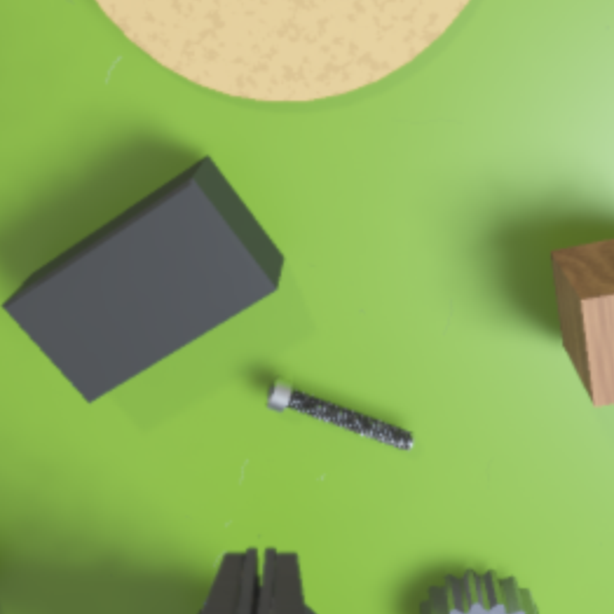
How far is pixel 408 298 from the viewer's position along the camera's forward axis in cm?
19.9

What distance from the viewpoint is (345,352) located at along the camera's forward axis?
0.681 feet

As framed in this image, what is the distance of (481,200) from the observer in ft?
0.607

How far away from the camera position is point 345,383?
8.35 inches
